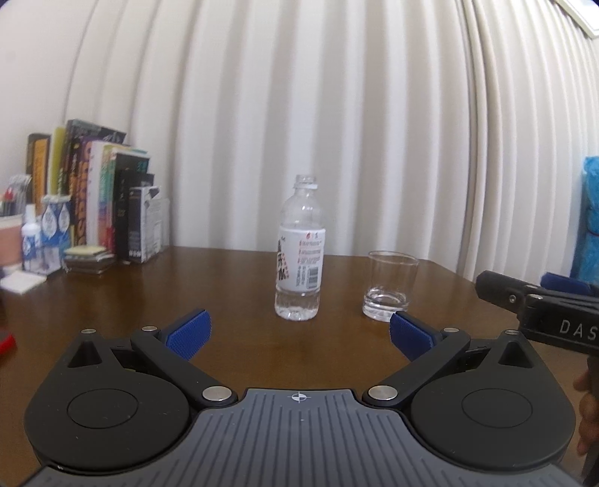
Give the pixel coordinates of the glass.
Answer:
(389, 287)

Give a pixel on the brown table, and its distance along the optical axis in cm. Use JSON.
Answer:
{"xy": [232, 296], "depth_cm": 41.0}

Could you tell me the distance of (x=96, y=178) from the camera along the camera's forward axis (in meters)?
0.452

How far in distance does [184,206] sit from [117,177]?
0.748 ft

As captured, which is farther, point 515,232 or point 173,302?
point 515,232

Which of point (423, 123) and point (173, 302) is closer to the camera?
point (173, 302)

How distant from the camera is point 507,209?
740 millimetres

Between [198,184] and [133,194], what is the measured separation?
23.2cm

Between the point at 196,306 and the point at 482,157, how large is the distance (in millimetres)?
857

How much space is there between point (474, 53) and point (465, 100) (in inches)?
7.84

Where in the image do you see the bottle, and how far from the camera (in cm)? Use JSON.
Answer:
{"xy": [300, 259], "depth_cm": 32.9}

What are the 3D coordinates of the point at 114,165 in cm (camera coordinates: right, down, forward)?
(-36.7, -16.6, 45.4)

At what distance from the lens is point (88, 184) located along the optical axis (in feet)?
1.464

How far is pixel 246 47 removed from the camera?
1.977 feet

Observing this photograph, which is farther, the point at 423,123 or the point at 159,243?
the point at 423,123

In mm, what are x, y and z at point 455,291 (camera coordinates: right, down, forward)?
(322, 87, 505)

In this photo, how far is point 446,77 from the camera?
687 millimetres

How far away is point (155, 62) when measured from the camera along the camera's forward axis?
0.578m

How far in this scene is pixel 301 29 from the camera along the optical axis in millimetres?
614

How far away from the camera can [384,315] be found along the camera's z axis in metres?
0.361
